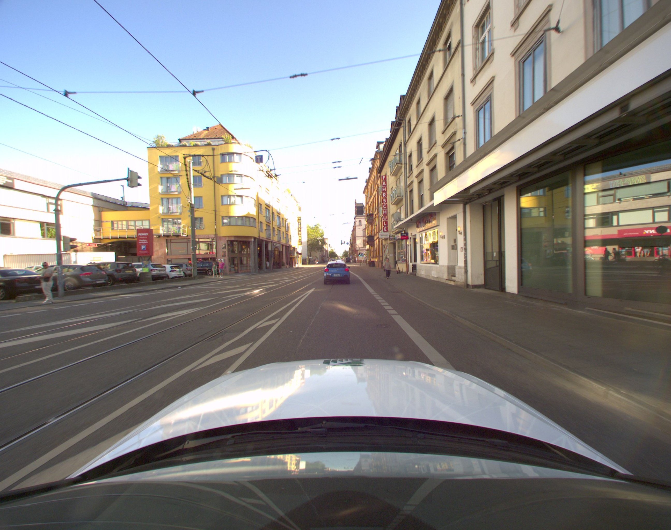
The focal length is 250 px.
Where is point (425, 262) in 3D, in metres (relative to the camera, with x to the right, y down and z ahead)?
(6.03, -0.09, 17.79)

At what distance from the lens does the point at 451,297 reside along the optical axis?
9.21 m

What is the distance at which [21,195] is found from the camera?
26389 mm

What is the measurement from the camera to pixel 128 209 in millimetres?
34246

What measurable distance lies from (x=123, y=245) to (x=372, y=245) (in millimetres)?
39537

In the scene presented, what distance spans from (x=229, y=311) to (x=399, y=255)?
2053 cm

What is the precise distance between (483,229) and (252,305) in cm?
979

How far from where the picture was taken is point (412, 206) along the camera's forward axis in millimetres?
20309

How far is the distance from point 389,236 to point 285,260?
33.0 metres

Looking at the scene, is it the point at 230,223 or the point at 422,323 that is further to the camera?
the point at 230,223

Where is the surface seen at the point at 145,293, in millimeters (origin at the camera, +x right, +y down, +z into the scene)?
(-10772, 1611, 13903)

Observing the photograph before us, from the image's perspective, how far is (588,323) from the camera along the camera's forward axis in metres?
4.96

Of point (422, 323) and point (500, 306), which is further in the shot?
point (500, 306)

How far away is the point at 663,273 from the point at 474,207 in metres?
6.63

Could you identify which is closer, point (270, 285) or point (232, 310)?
point (232, 310)

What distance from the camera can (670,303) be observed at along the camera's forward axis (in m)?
4.51

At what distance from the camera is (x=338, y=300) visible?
953cm

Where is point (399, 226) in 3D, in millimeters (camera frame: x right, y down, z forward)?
(4946, -3019, 20929)

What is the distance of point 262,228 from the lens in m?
38.9

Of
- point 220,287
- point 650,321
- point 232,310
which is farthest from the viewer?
point 220,287

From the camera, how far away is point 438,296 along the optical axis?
9.77 metres

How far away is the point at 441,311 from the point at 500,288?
3789mm

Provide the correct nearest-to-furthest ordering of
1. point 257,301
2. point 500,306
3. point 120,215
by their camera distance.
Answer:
point 500,306
point 257,301
point 120,215
